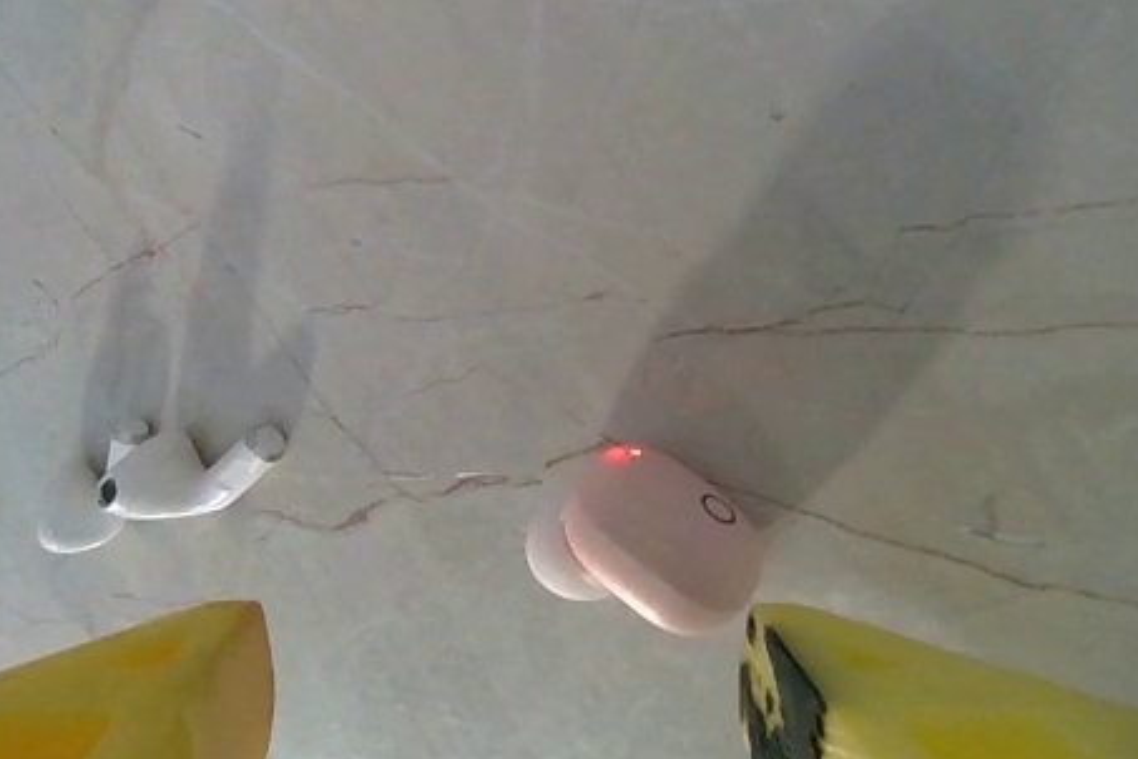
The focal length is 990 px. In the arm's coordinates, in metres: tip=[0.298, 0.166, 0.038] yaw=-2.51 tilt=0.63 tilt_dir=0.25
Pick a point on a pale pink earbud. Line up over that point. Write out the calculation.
Pale pink earbud: at (644, 531)
Going straight down, the gripper lands at: (585, 583)
Offset right in the picture ≈ 0.005 m
Offset up in the picture ≈ 0.006 m
Picture right, in the arm's axes = (cos(yaw), sin(yaw)) = (cos(-2.51), sin(-2.51)) = (-0.807, -0.590)
Picture up, in the arm's axes = (-sin(yaw), cos(yaw)) = (0.590, -0.807)
Move = offset right · picture right + offset up · picture up = 0.005 · (-0.807, -0.590) + 0.006 · (0.590, -0.807) = (0.000, -0.008) m
Goal = tip + move = (0.298, 0.166) + (0.000, -0.008) = (0.298, 0.158) m
Length of the move = √(0.000² + (-0.008)²) = 0.008 m
Lined up already (within 0.02 m)? 0.008 < 0.02, so yes
